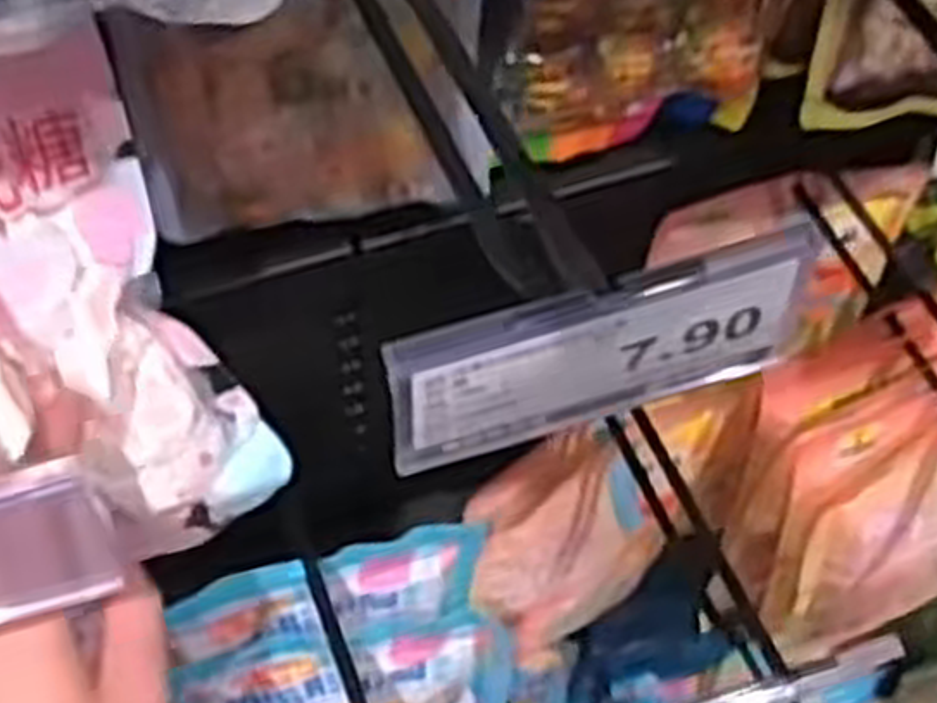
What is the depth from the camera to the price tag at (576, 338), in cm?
30.9
